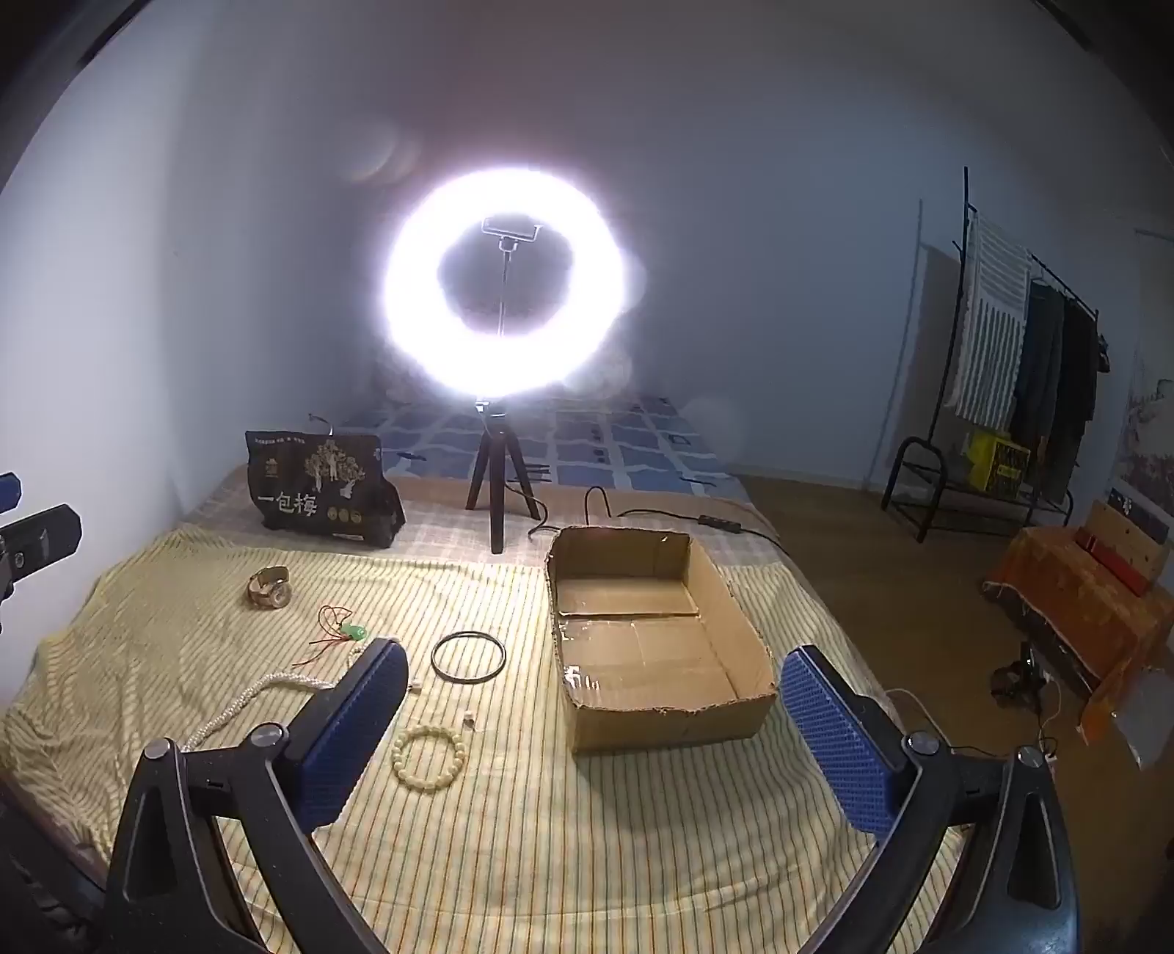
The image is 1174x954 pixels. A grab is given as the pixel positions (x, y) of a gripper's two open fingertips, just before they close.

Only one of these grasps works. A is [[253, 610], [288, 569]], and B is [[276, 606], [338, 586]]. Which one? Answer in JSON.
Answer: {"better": "A", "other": "slips"}

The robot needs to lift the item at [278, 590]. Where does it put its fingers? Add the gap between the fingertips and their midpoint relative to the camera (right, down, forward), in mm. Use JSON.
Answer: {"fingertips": [[241, 600], [299, 580]], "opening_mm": 79, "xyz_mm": [-370, 92, 420]}

